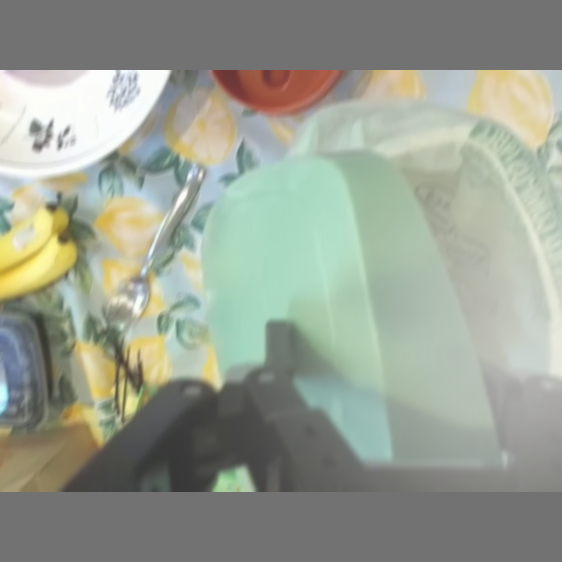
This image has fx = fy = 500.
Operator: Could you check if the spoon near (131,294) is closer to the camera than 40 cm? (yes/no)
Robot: no
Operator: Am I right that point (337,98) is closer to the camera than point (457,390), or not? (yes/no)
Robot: no
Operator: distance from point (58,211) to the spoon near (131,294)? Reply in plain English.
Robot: The straight-line distance between point (58,211) and the spoon near (131,294) is 11.8 cm.
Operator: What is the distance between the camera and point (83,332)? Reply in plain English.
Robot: The depth of point (83,332) is 56.8 cm.
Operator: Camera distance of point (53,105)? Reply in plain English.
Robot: Point (53,105) appears at a camera distance of 51.6 cm.
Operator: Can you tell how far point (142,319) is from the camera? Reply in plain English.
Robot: In this image, the depth of point (142,319) is roughly 57.1 cm.
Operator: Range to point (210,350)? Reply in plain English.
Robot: The distance between the lens and point (210,350) is 57.0 cm.
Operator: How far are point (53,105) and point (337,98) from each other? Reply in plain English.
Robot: The estimated distance from point (337,98) to point (53,105) is 29.3 cm.
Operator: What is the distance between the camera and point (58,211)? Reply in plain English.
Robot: From where the picture was taken, point (58,211) is about 50.1 cm away.
